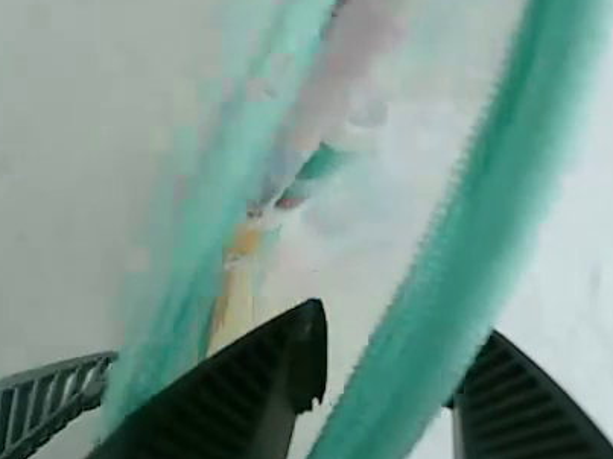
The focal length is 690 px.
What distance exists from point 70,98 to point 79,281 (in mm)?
80

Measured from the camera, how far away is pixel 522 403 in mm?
102

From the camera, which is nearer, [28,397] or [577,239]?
[28,397]

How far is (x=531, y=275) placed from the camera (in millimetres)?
292

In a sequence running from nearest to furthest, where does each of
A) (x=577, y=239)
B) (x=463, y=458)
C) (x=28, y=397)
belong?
(x=463, y=458), (x=28, y=397), (x=577, y=239)

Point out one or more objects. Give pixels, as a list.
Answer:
- pouch (534, 117)

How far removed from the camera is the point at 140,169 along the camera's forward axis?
30.4 cm

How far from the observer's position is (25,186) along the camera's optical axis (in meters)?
0.306

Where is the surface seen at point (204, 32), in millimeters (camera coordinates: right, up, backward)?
(-44, 86, -302)

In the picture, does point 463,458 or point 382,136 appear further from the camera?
point 382,136

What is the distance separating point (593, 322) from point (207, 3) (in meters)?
0.216

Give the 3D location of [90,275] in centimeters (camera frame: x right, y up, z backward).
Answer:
(-9.4, -2.0, -30.5)

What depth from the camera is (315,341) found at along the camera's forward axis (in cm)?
13.3

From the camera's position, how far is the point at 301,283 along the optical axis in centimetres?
29.5

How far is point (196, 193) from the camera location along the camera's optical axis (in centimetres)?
30.2

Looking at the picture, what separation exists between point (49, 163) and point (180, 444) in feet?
0.783

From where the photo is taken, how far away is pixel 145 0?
0.303m

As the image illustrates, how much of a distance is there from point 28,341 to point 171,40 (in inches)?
5.69
